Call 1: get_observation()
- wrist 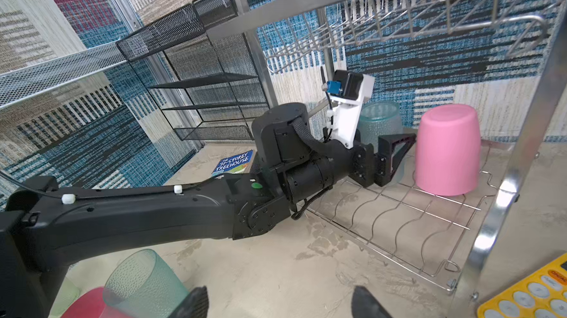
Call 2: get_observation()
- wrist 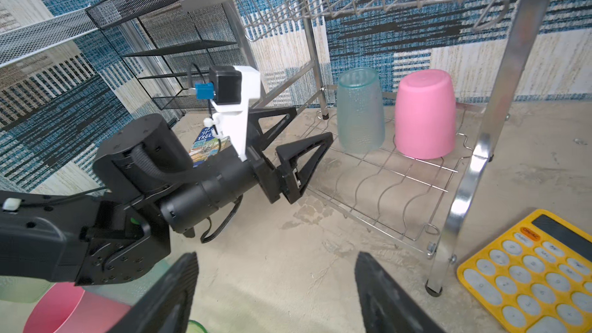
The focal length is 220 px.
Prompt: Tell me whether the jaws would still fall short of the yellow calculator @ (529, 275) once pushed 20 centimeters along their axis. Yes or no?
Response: no

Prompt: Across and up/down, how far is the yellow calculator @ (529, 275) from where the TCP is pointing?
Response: Move the gripper 27.4 centimeters right and 13.7 centimeters down.

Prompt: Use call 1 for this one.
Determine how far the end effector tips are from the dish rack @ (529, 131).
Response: 20.6 centimeters from the fingertips.

